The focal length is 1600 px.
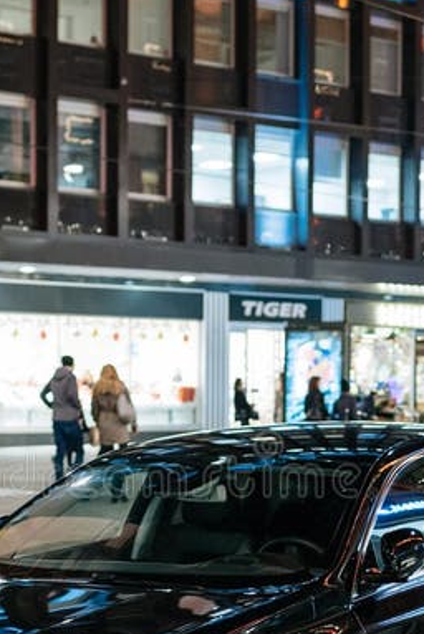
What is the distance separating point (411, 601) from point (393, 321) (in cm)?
3949

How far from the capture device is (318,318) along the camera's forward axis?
142ft

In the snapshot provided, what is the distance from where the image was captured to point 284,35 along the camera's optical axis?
4103cm

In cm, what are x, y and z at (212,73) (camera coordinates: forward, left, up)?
(3933, -2, 586)

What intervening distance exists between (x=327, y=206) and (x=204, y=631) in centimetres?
3727

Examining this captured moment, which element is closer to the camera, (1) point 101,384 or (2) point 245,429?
(2) point 245,429

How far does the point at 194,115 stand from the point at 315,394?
1009cm

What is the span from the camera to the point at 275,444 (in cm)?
634

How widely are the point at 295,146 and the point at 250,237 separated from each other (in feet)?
9.59

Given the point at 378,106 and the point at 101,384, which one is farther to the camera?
the point at 378,106

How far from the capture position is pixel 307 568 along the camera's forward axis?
5.46 metres

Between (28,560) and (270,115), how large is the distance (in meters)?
34.9

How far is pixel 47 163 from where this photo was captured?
3607 cm

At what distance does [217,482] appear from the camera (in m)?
6.11

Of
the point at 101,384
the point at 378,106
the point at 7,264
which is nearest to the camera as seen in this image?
the point at 101,384

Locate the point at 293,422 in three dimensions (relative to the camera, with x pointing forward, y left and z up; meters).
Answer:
(6.97, -0.36, -0.46)

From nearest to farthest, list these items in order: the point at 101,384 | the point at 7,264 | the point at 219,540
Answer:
the point at 219,540 < the point at 101,384 < the point at 7,264

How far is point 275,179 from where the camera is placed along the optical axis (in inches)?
1604

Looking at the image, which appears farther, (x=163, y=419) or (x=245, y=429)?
(x=163, y=419)

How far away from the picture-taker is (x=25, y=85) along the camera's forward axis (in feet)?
118

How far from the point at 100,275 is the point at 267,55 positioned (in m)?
7.50

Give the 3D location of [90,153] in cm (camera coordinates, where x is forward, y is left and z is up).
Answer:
(3715, 280, 375)

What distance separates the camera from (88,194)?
37.0 metres
